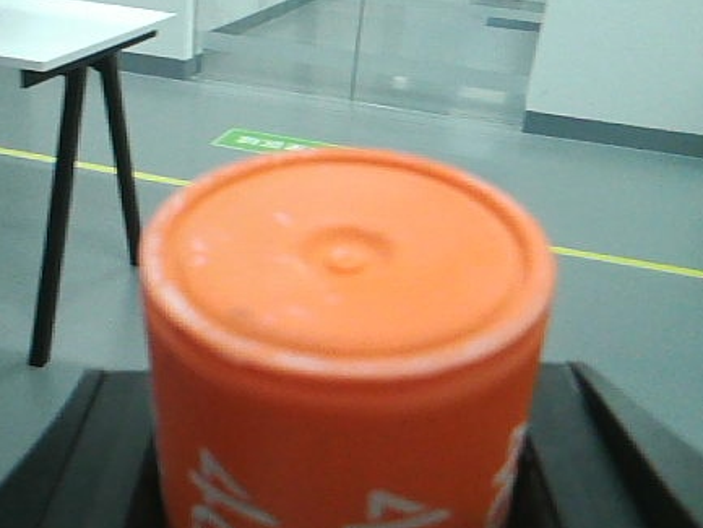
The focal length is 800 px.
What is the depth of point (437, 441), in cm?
7.4
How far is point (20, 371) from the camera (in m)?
1.81
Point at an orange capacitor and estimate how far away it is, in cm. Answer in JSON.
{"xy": [351, 389], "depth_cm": 7.0}
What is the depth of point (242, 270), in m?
0.08
